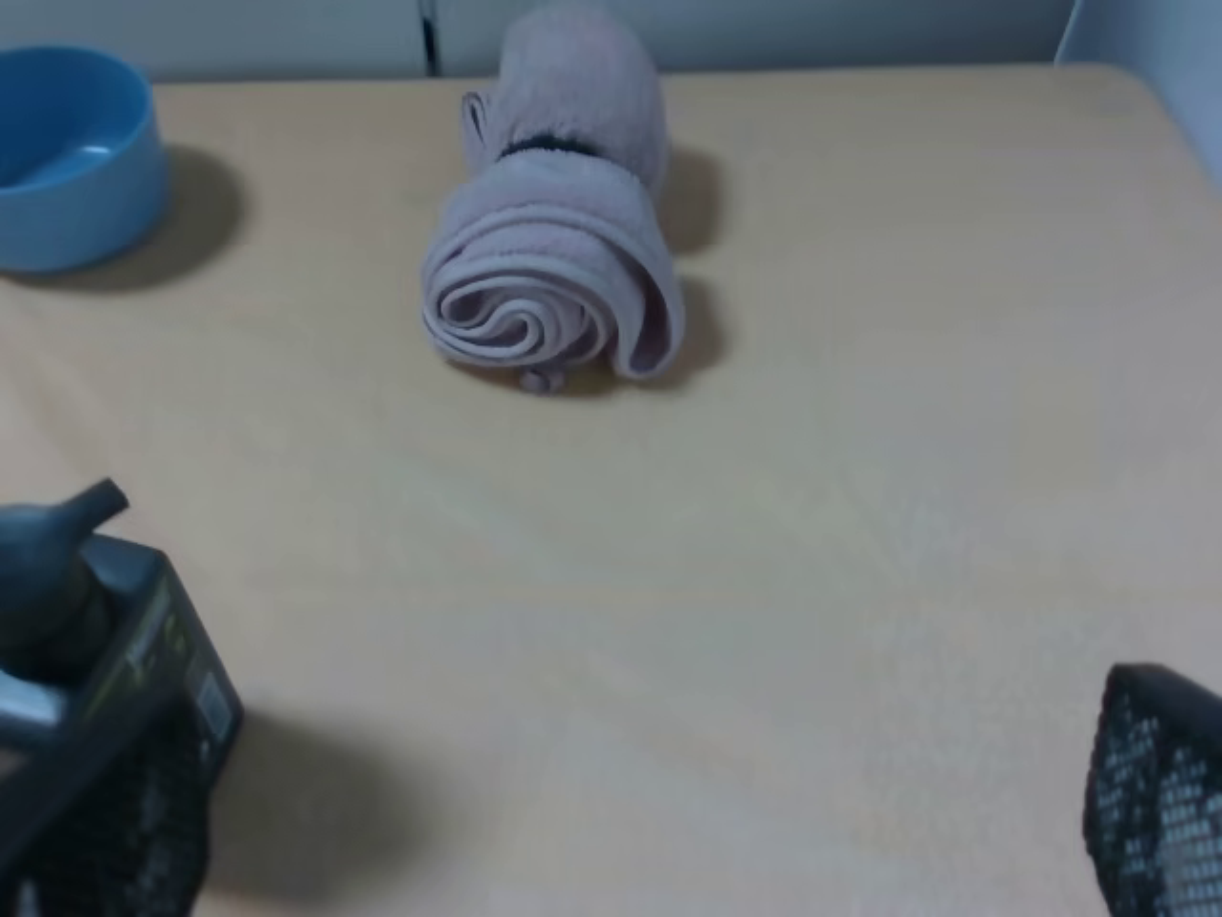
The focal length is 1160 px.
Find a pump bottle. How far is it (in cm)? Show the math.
Pixel: (96, 640)
Endpoints: (63, 501), (63, 684)
Apparent span = 684 - 501 = 183 px
Actual span ≈ 4.8 cm
Depth = focal length · actual span / apparent span = 1160 · 4.8 / 183 = 30.4 cm
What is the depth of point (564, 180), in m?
0.483
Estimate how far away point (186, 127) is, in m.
0.611
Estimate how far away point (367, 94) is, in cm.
63.5
